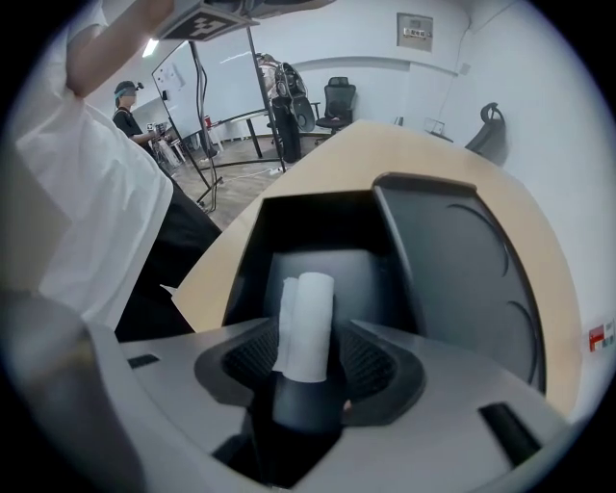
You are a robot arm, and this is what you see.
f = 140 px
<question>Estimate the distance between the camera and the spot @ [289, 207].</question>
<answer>0.17 meters</answer>
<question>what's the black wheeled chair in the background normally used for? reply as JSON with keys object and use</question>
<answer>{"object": "office chair", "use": "sitting at a desk"}</answer>
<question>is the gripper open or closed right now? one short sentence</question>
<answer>The gripper is closed around a white cylindrical object.</answer>
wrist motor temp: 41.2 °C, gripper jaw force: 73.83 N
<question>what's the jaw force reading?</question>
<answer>73.83 N</answer>
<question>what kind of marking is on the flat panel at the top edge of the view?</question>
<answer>black and white square marker pattern</answer>
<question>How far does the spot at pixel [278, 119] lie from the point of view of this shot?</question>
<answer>1.55 meters</answer>
